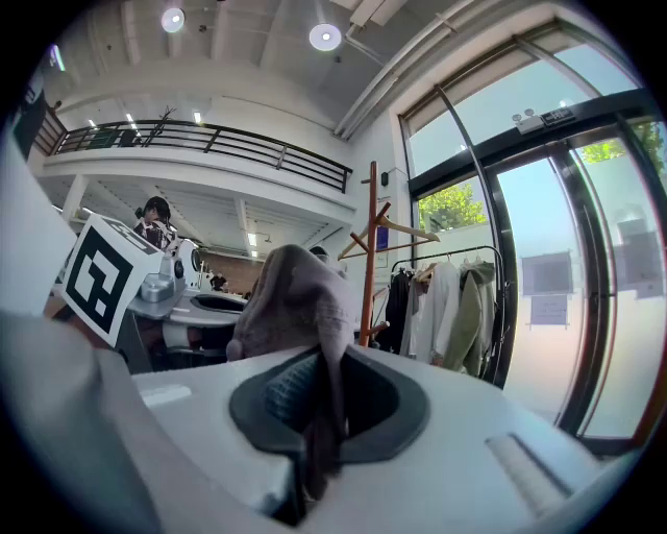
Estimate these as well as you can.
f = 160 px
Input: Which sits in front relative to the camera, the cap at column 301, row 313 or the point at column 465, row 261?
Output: the cap at column 301, row 313
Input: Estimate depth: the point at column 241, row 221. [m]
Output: around 2.830 m
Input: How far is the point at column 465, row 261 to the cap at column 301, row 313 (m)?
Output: around 1.218 m
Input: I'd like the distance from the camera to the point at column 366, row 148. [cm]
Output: around 242.5 cm
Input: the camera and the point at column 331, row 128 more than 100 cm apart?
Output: yes
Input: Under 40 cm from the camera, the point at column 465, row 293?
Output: no
